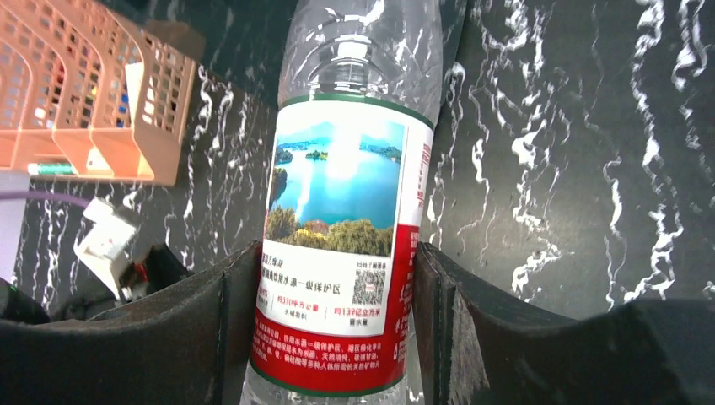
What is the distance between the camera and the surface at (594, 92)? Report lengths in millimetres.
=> About 414 millimetres.
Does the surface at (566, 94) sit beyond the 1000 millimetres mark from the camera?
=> no
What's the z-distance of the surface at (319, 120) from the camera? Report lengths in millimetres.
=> It's 122 millimetres away.
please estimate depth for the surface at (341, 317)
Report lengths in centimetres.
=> It's roughly 11.6 centimetres from the lens.
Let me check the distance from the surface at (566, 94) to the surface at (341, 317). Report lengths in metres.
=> I'd say 0.428 metres.
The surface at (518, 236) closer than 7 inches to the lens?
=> no
